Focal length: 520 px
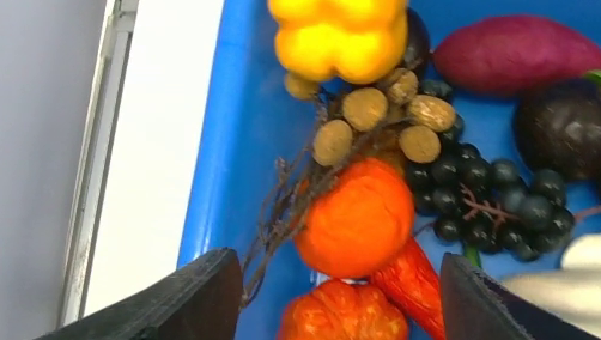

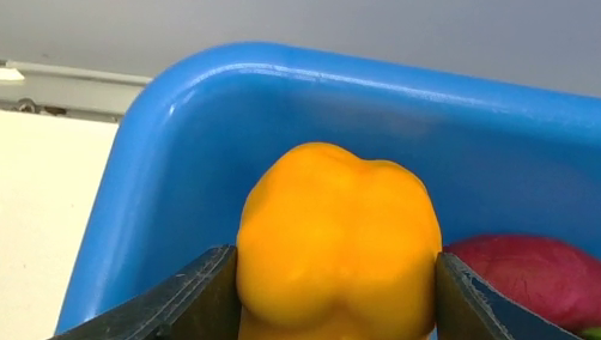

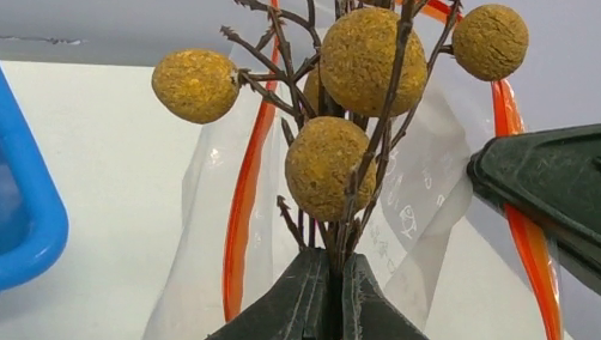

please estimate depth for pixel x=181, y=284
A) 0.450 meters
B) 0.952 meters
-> A
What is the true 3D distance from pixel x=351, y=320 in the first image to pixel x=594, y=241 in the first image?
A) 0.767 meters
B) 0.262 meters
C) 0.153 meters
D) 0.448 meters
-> C
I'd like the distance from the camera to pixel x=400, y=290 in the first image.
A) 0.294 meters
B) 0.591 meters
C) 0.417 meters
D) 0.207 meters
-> A
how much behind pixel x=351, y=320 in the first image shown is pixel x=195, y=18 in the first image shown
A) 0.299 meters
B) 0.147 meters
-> B
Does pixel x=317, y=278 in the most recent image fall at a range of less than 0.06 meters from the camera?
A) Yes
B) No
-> B
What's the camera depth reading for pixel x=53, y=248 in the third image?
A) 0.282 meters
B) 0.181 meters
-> A
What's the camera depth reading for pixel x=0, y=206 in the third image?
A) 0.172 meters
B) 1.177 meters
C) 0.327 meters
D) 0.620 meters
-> C
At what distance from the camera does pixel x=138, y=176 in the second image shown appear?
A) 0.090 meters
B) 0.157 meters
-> B
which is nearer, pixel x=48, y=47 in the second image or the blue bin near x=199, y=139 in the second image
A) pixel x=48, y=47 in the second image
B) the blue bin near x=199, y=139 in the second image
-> B
